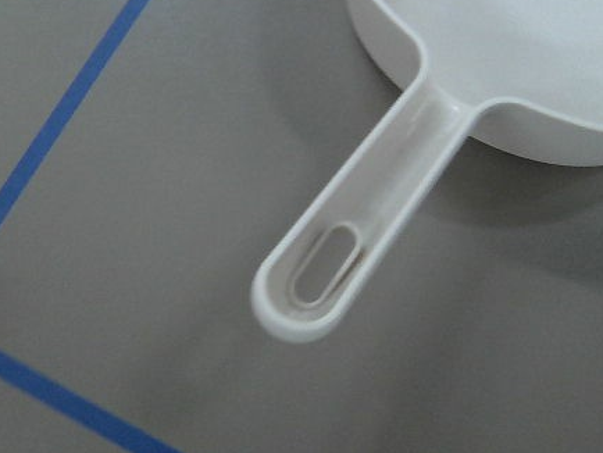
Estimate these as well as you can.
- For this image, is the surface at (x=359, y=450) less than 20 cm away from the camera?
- No.
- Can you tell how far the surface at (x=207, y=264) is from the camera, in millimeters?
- 301 mm or so.
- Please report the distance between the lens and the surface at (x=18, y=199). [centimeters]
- The camera is 31.0 cm from the surface at (x=18, y=199).
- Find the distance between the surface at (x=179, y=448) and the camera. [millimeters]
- I'd estimate 283 mm.
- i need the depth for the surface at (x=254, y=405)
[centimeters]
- Somewhere near 28.6 cm.
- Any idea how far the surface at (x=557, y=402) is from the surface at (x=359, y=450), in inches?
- Around 3.5 in.
